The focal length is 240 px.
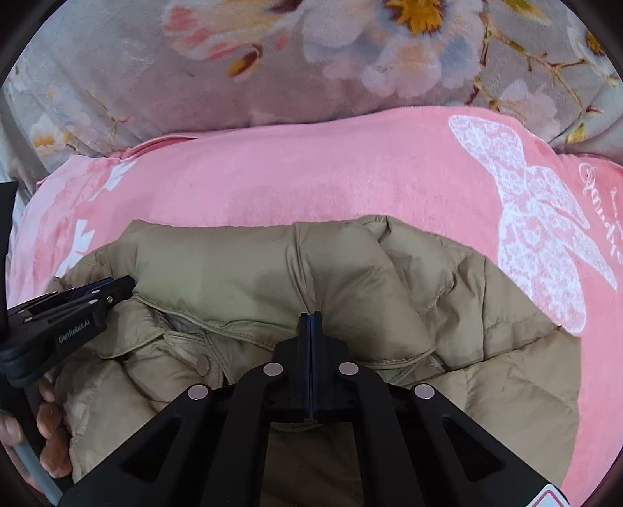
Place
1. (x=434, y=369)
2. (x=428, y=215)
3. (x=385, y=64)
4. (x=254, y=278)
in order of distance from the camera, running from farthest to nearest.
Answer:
(x=385, y=64) > (x=428, y=215) > (x=254, y=278) > (x=434, y=369)

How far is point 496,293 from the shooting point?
0.104m

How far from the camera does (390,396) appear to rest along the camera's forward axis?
0.061 meters

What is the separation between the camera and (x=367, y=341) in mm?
93

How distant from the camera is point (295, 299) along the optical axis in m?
0.115

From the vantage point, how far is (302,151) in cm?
22.6

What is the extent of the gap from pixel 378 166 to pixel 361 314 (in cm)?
14.5

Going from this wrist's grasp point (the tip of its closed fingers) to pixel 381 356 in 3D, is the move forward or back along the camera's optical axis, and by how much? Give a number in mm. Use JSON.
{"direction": "back", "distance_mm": 40}

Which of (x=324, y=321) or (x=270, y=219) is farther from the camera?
(x=270, y=219)

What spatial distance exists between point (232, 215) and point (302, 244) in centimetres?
9.7

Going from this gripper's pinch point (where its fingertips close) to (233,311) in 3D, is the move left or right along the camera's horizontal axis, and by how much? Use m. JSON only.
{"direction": "left", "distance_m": 0.043}

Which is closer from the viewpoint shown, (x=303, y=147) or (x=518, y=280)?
(x=518, y=280)

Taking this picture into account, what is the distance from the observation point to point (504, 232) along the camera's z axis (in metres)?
0.155

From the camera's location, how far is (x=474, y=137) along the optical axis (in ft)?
0.707

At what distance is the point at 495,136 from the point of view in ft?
0.682

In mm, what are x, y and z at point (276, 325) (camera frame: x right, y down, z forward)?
(-18, 32, 116)

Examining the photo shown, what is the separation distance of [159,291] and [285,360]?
10.7 centimetres

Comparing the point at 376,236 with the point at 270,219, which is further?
the point at 270,219

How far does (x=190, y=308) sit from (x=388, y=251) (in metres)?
0.115

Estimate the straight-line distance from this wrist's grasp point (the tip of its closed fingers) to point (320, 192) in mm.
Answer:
104

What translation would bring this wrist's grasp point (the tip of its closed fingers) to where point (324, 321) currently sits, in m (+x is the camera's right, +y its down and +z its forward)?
(0.004, -0.009, -0.022)

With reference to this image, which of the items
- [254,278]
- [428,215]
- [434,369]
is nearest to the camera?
[434,369]

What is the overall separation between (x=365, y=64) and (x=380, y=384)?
0.300m

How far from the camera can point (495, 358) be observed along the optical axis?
3.35 inches

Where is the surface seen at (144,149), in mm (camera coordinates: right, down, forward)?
(-308, -205, 326)

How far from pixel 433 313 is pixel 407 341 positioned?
0.031 metres

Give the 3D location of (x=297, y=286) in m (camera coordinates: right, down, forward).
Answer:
(-0.007, 0.012, 0.115)
